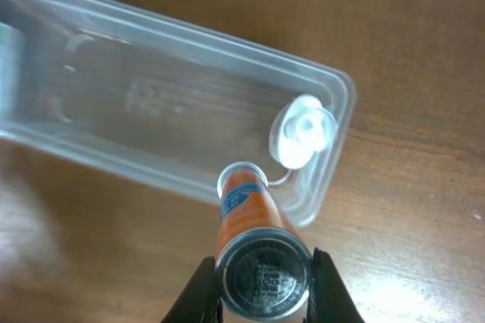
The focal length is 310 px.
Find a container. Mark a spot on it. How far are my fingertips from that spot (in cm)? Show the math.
Where the fingertips would meet: pixel (244, 273), depth ~ 9.5 cm
Container: pixel (131, 92), depth ~ 35.5 cm
Forward = object depth - fingertip depth = 35.5 - 9.5 = 26.0 cm
Right of the fingertips ~ -13.0 cm
Down from the fingertips ~ -11.2 cm
Distance = sqrt(forward**2 + right**2 + down**2) = sqrt(26.0**2 + (-13.0)**2 + (-11.2)**2) = 31.2 cm
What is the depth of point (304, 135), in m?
0.210
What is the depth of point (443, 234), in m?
0.352
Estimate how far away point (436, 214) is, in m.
0.351
